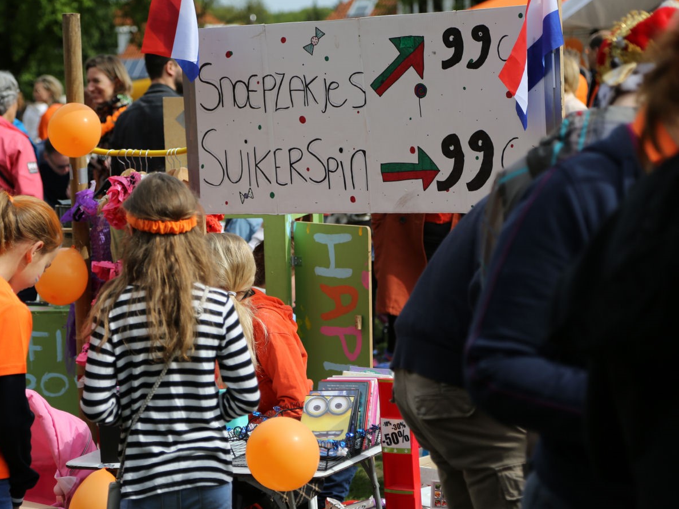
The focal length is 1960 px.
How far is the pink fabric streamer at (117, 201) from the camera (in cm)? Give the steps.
Edge pixels: (131, 169), (111, 226)
Actual size ≈ 23.8 cm
Size in pixels = √((131 - 111)² + (226 - 169)²) = 60 px
Distance from the camera = focal length · actual size / size in pixels = 1960 · 23.8 / 60 = 777.5 cm
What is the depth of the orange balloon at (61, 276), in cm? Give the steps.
Edge pixels: (79, 252), (44, 301)
Actual size ≈ 24.4 cm
Size in pixels = √((79 - 44)² + (301 - 252)²) = 60 px
Distance from the camera = focal length · actual size / size in pixels = 1960 · 24.4 / 60 = 797.1 cm
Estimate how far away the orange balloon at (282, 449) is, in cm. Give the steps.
Edge pixels: (282, 416), (282, 491)
Actual size ≈ 24.1 cm
Size in pixels = 491 - 416 = 75 px
Distance from the camera = focal length · actual size / size in pixels = 1960 · 24.1 / 75 = 629.8 cm
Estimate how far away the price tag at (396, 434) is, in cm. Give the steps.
Edge pixels: (396, 419), (396, 453)
Actual size ≈ 12.8 cm
Size in pixels = 453 - 419 = 34 px
Distance from the camera = focal length · actual size / size in pixels = 1960 · 12.8 / 34 = 737.9 cm
